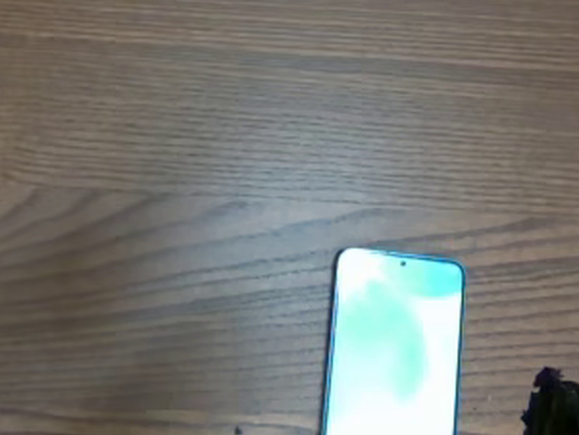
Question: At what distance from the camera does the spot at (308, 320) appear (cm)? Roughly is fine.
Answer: Around 36 cm

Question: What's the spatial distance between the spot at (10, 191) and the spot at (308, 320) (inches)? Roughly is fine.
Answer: Around 7 in

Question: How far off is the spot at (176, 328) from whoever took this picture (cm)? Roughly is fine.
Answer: Around 35 cm

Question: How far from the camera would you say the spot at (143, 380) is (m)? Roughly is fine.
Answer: Around 0.34 m

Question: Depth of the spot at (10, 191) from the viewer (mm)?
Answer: Around 340 mm

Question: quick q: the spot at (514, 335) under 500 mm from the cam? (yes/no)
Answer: Yes

